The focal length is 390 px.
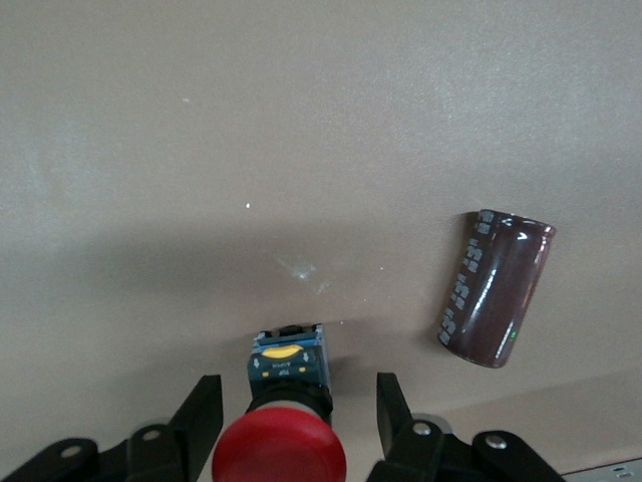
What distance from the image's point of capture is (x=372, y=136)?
167 millimetres

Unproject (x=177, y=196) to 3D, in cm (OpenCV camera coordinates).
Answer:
(-6.4, -2.1, 16.9)

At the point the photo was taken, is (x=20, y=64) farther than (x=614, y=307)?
No

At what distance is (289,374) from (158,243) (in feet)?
0.27

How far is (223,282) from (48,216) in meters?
0.08

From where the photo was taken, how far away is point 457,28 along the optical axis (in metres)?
0.16

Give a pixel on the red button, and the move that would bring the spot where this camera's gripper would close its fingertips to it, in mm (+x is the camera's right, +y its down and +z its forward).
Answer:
(279,452), offset (-2, -6, -58)

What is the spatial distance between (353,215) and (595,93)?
0.12 m

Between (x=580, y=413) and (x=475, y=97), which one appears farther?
(x=580, y=413)

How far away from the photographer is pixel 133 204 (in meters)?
0.17

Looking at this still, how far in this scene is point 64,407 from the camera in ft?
0.60

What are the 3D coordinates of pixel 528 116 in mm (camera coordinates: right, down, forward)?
(89, -56, 167)

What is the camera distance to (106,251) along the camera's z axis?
0.17 metres

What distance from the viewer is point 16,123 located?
16.3 centimetres

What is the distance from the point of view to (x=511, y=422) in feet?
0.62

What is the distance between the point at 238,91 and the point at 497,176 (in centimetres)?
11.8

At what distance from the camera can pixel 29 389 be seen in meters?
0.18
